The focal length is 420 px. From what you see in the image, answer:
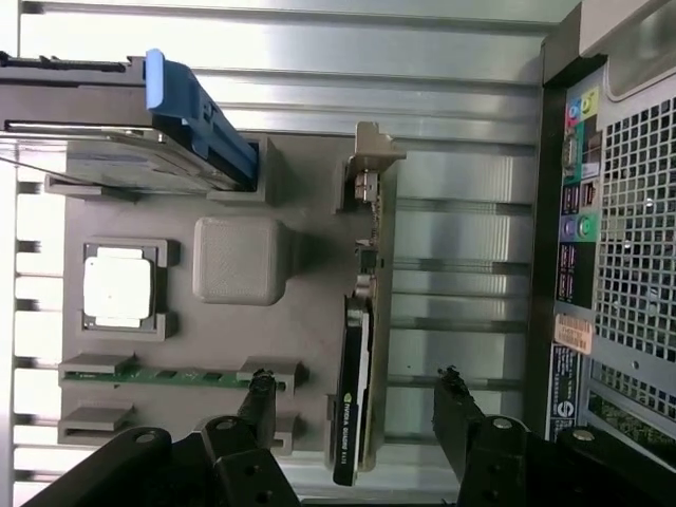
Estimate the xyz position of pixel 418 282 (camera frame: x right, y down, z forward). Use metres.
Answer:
(0.055, 0.016, 0.280)

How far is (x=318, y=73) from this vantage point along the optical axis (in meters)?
0.276

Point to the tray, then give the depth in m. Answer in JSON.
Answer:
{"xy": [212, 338], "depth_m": 0.276}

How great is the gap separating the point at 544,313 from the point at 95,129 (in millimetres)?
257

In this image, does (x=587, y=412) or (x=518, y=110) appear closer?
(x=587, y=412)

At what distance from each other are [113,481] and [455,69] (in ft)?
0.936

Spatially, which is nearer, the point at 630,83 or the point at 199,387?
the point at 630,83

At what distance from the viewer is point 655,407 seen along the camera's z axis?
0.180 metres

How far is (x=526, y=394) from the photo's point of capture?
269 mm

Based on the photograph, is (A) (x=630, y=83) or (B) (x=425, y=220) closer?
(A) (x=630, y=83)

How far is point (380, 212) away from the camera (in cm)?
19.3

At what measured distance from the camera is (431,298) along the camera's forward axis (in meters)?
0.280

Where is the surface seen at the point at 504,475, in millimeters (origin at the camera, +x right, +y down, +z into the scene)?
(33, 43, 81)

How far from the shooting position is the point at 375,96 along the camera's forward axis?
27.6 centimetres

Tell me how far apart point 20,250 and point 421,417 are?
11.77 inches

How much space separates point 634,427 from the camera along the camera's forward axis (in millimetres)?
200

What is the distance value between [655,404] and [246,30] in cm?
31.0

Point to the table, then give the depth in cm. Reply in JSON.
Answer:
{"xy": [455, 160], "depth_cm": 27.7}

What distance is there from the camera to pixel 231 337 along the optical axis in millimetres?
276
